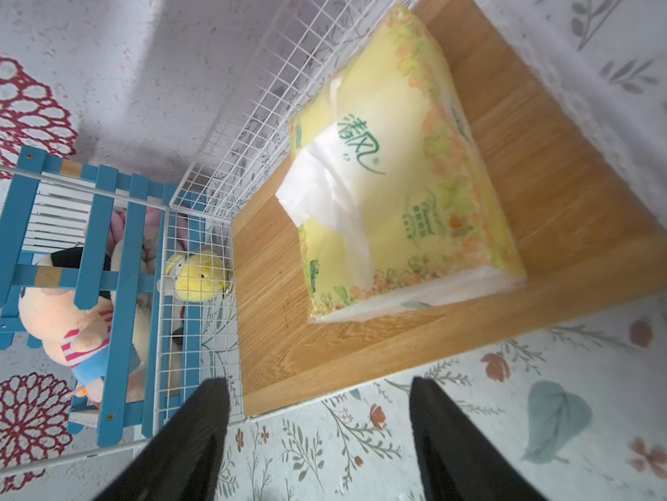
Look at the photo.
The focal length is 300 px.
I can touch the cream-yellow pack located at column 388, row 199 with my fingertips by moving 2.8 centimetres to the right, 4.2 centimetres up and 5.3 centimetres forward.
